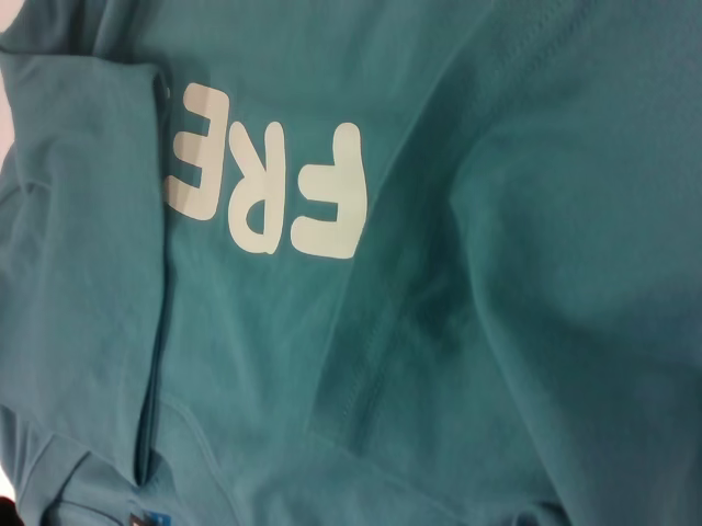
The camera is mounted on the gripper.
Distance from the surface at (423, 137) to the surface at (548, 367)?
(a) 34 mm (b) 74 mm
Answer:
(b)
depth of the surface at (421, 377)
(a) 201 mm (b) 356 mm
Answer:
(a)
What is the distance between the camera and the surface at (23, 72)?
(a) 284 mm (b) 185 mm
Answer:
(a)
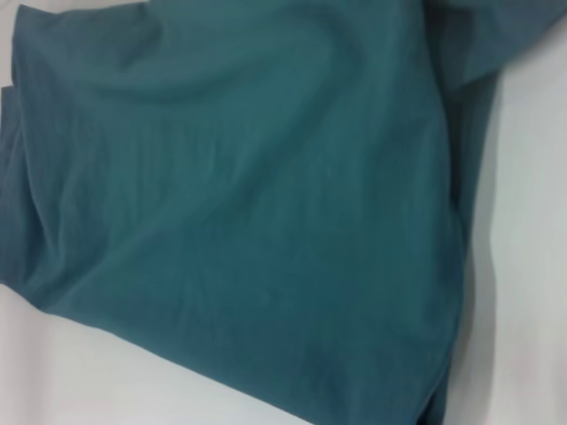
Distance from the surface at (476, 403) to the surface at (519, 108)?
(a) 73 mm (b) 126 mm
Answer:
(b)
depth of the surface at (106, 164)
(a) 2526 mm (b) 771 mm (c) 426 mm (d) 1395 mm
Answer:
(c)
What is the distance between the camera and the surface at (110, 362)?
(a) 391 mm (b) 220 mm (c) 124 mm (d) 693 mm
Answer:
(a)
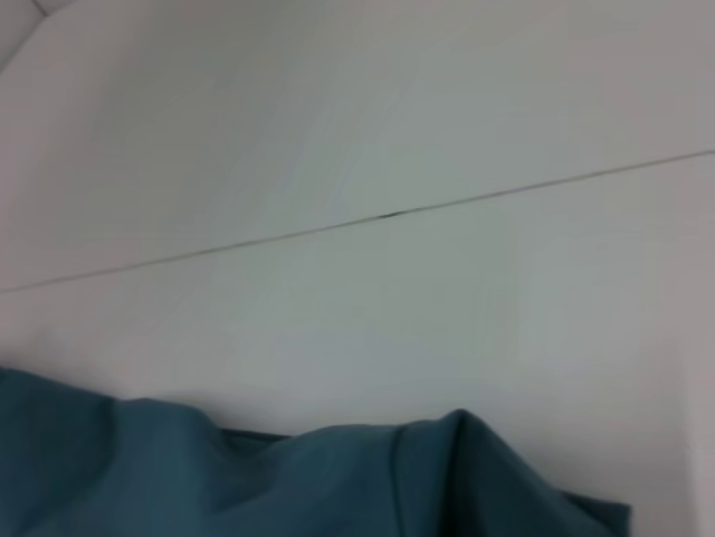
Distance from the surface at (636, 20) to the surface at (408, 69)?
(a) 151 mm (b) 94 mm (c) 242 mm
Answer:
(a)
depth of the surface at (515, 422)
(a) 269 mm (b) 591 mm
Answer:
(a)
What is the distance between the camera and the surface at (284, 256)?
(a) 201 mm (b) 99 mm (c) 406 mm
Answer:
(c)
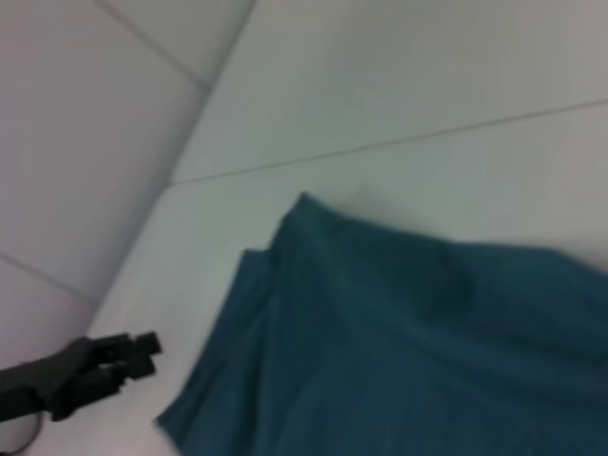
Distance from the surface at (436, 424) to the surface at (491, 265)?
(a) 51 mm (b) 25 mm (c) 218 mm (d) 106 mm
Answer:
(d)
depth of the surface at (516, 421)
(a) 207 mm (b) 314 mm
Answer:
(b)
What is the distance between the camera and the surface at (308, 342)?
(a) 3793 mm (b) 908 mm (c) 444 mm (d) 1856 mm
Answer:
(c)
